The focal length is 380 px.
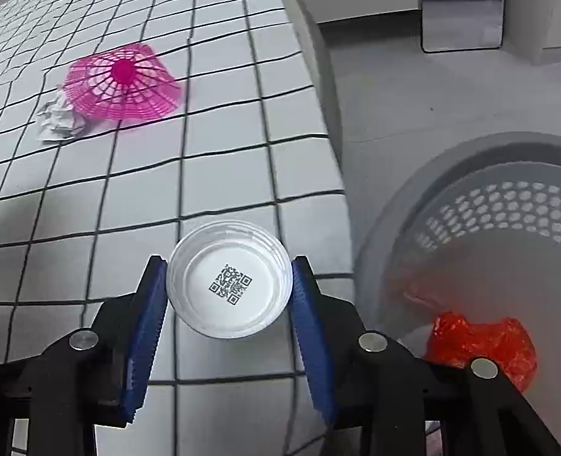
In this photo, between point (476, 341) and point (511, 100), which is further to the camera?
point (511, 100)

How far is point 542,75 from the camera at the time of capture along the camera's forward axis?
3.977 feet

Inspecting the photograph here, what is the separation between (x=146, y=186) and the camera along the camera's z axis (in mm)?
191

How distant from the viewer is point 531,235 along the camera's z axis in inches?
10.50

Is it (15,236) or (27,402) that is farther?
(15,236)

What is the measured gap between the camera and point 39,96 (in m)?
0.263

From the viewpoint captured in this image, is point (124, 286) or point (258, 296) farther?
point (124, 286)

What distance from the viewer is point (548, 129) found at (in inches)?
42.45

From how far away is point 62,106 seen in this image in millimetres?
204

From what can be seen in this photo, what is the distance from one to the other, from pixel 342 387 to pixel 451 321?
1.120 ft

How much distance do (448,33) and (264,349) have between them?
5.194 ft

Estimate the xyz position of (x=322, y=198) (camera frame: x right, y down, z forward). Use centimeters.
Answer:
(1.9, -1.3, 17.2)

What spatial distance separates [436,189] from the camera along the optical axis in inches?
8.17

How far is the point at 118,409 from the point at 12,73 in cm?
39.2

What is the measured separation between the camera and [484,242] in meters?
0.285

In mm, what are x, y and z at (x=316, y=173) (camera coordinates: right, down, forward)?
(17, -26, 180)

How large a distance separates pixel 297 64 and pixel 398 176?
896 millimetres

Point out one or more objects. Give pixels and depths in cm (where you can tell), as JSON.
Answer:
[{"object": "crumpled paper", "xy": [59, 122], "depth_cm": 20.8}, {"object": "white plastic lid", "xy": [229, 288], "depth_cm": 12.1}, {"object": "pink mesh cover", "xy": [124, 88]}]
